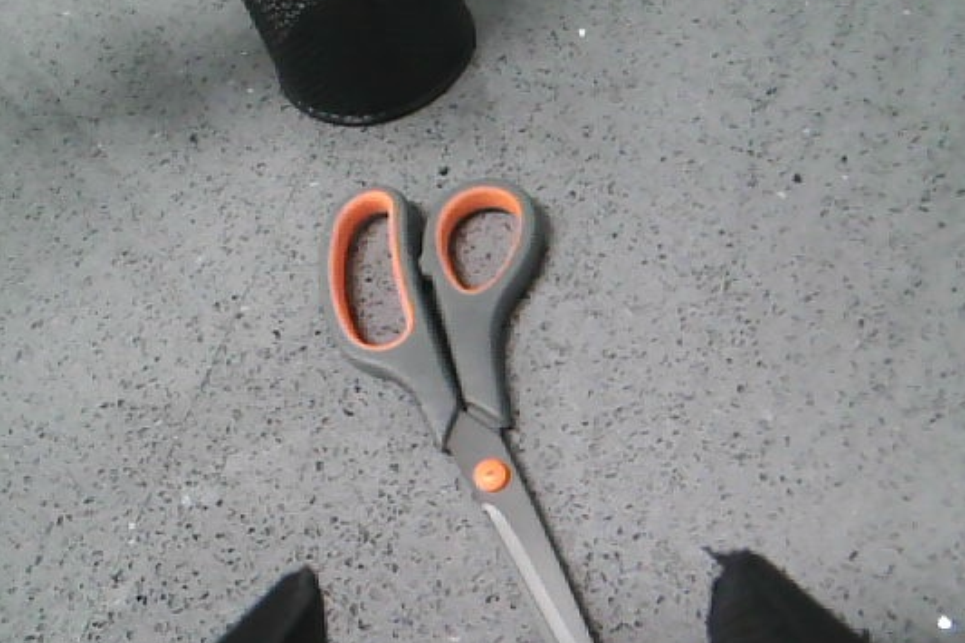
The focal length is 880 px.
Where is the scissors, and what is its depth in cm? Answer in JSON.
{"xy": [460, 408], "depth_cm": 27.1}
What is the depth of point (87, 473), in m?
0.291
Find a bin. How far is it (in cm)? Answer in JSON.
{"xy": [357, 38], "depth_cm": 33.2}
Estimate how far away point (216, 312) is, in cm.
31.5
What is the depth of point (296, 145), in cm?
35.0
